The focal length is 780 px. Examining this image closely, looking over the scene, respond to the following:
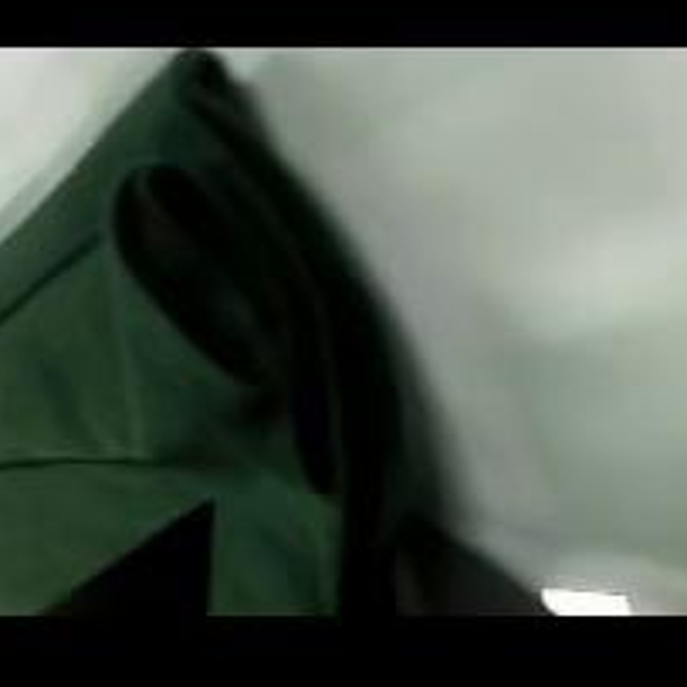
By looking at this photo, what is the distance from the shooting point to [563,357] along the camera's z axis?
0.458 ft

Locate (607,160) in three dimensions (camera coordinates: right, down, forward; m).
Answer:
(0.040, -0.028, 0.123)

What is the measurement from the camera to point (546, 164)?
12.9cm

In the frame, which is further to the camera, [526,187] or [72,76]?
[72,76]

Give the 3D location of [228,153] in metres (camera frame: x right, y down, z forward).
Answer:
(-0.025, -0.041, 0.168)

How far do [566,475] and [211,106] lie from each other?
104 mm

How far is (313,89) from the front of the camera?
5.85 inches

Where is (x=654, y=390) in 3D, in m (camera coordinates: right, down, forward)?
(0.052, 0.008, 0.133)

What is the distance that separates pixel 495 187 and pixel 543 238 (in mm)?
12

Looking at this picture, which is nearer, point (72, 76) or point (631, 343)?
point (631, 343)

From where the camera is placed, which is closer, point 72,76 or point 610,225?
point 610,225

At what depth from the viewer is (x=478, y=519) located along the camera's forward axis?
0.169 m

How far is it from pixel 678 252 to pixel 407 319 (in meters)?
0.051

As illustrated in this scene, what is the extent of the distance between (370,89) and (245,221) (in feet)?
0.138

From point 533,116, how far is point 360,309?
5.3cm

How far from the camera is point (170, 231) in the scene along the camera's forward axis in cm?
18.2

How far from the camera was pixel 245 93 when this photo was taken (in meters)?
0.160

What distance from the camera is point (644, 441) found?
5.38 inches

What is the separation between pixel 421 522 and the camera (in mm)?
175

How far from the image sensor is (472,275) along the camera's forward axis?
144 mm

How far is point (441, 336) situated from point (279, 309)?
0.123ft
